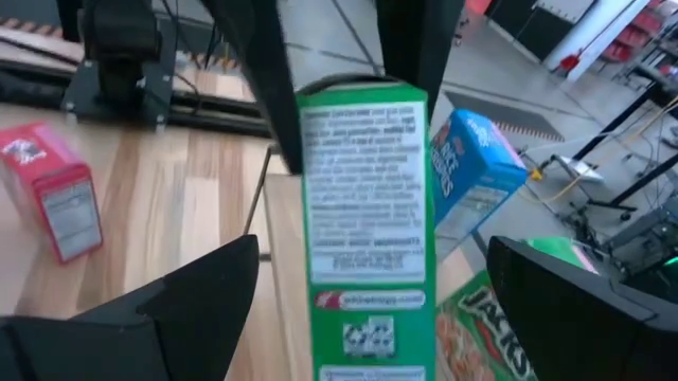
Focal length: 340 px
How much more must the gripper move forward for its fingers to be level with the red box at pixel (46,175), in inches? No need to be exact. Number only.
6

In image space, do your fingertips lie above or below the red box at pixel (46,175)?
below

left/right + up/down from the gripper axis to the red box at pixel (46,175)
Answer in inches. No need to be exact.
left: 10 / down: 1

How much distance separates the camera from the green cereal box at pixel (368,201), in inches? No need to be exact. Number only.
4

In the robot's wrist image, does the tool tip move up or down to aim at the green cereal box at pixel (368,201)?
up

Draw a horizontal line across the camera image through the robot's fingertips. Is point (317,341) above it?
no

